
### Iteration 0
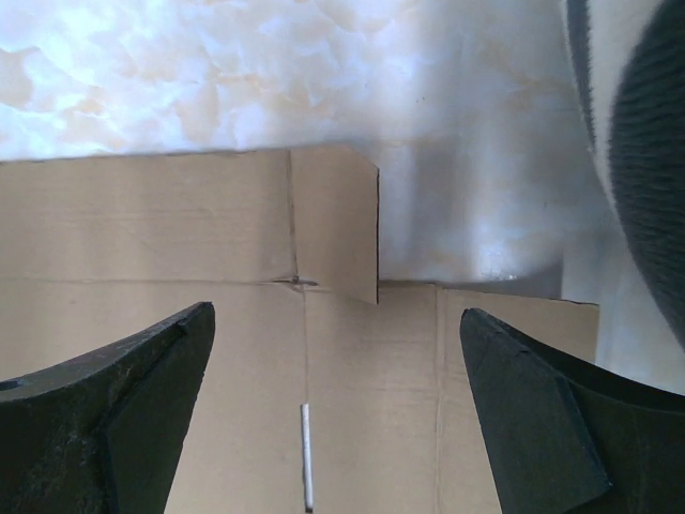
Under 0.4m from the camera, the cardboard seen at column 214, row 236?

yes


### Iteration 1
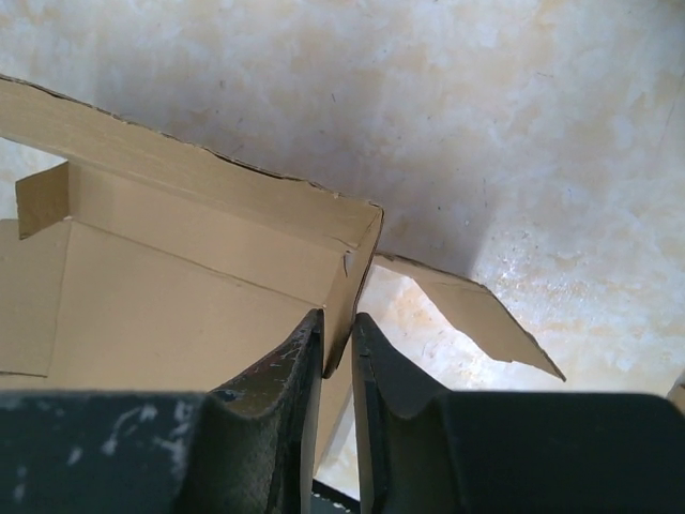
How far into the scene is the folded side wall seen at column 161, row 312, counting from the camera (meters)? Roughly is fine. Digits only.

0.40

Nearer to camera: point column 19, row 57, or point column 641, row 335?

point column 641, row 335

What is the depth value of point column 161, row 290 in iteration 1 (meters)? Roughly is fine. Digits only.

0.40


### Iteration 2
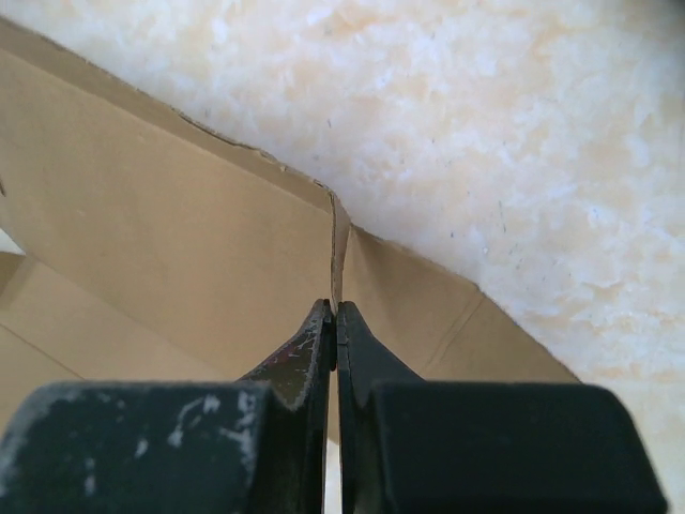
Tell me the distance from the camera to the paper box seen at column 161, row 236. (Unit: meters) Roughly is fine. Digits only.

0.25

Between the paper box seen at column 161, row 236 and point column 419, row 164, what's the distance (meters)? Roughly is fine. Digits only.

0.19

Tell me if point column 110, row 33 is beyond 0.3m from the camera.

yes

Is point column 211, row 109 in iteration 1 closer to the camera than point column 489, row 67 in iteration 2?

no

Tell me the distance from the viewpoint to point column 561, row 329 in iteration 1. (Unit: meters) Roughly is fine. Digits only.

0.36

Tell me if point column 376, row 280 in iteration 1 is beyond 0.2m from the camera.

yes

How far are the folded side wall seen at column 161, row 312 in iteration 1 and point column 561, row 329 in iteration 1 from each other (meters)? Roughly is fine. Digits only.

0.36

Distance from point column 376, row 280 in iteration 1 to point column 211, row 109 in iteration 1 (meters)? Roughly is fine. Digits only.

0.22

